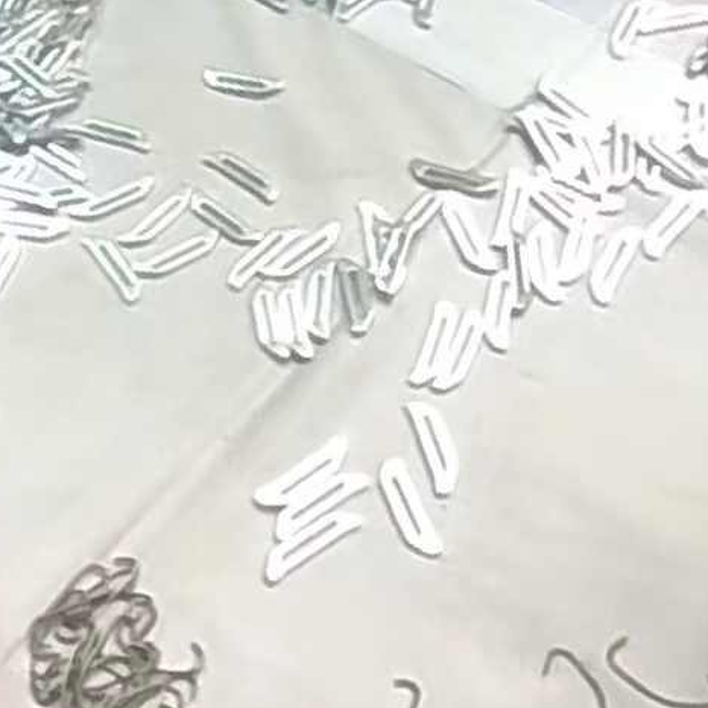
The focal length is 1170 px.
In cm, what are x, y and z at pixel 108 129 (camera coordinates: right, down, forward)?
(-11.7, -10.7, 55.0)

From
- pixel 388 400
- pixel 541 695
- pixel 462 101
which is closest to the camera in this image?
pixel 541 695

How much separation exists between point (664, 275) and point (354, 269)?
0.131m

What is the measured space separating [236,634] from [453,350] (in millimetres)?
146

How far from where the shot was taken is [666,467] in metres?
0.465

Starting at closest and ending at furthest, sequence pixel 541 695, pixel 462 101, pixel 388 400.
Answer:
1. pixel 541 695
2. pixel 388 400
3. pixel 462 101

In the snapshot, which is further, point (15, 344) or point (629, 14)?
point (629, 14)

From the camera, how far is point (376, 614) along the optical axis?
1.418 ft

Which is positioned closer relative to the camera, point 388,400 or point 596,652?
point 596,652

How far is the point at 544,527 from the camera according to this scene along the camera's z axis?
45.1 cm

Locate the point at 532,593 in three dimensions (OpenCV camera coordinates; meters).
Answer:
(0.065, 0.087, 0.437)

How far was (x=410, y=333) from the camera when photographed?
1.611 feet

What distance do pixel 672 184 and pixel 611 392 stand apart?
4.48 inches

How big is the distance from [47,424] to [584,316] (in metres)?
0.226

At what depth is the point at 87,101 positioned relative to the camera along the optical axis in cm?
55.9

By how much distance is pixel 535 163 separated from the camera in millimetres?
538

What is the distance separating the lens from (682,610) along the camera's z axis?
43.5 cm

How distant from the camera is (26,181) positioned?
0.532m

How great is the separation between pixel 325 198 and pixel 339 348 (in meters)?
0.080

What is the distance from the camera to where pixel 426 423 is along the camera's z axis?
471mm

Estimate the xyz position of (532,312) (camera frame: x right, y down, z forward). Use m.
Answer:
(0.074, -0.018, 0.497)

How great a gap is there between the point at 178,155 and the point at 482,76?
0.498 ft

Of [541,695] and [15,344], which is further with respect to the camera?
[15,344]
